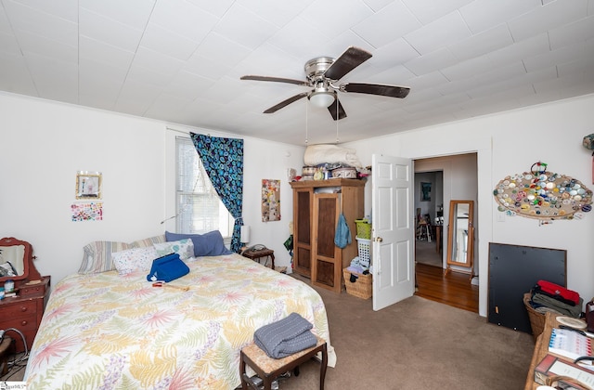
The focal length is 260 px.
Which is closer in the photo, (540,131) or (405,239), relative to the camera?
(540,131)

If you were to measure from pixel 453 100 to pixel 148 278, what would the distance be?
3.56m

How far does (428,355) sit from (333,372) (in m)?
0.96

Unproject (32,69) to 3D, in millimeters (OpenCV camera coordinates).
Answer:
(-2130, -1015, 2072)

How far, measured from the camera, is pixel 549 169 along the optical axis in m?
2.75

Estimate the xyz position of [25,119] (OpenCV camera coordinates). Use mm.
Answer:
(-2783, -775, 2633)

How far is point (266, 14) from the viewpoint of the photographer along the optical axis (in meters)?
1.43

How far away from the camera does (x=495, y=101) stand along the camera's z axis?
273 cm

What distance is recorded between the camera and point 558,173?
271 cm

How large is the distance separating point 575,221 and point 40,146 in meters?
5.59

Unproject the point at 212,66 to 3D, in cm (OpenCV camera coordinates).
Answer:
(-67, -101, 202)

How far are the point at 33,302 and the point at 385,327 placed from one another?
3457mm

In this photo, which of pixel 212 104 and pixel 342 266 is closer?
pixel 212 104

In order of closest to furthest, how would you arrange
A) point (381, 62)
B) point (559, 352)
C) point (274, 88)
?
point (559, 352) < point (381, 62) < point (274, 88)

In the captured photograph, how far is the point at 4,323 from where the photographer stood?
2.21 meters

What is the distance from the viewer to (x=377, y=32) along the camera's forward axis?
62.4 inches

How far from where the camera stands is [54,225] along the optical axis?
9.06 feet

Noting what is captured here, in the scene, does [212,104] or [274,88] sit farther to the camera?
[212,104]

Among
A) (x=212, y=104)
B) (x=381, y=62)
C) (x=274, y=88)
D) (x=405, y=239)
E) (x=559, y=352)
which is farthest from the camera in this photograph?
(x=405, y=239)

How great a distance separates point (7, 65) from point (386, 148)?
4352 millimetres

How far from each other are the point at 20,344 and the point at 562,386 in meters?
3.80

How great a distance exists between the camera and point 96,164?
3000 millimetres

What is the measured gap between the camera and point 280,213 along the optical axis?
4691 millimetres
